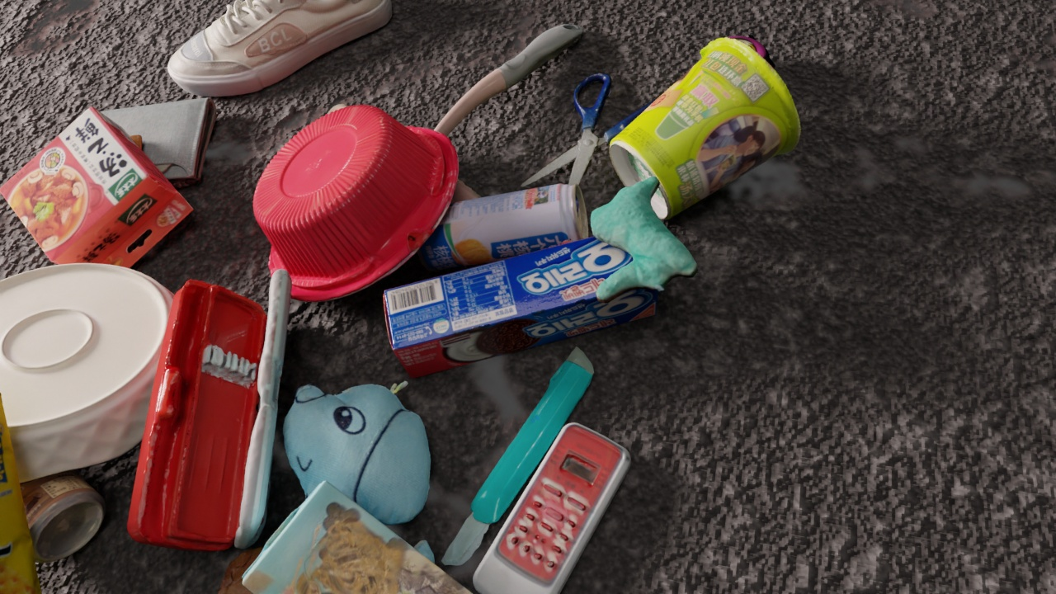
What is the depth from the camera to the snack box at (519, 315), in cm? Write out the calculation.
Edges: (396, 357), (656, 291)
Real span across the view ≈ 20.8 cm
Span in the image = sqrt((656 - 396)^2 + (357 - 291)^2) = 268 px
Focal length ≈ 760 px
Depth = focal length * real span / span in the image = 760 * 20.8 / 268 = 59.0 cm
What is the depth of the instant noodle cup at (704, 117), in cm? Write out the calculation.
Edges: (615, 172), (783, 80)
Real span across the view ≈ 15.7 cm
Span in the image = sqrt((783 - 615)^2 + (172 - 80)^2) = 192 px
Depth = focal length * real span / span in the image = 760 * 15.7 / 192 = 62.1 cm
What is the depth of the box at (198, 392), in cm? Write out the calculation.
Edges: (223, 287), (191, 550)
Real span across the view ≈ 19.3 cm
Span in the image = sqrt((223 - 191)^2 + (550 - 287)^2) = 265 px
Depth = focal length * real span / span in the image = 760 * 19.3 / 265 = 55.4 cm
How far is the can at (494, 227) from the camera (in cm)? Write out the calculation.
Edges: (419, 251), (587, 216)
Real span across the view ≈ 13.9 cm
Span in the image = sqrt((587 - 419)^2 + (251 - 216)^2) = 172 px
Depth = focal length * real span / span in the image = 760 * 13.9 / 172 = 61.4 cm
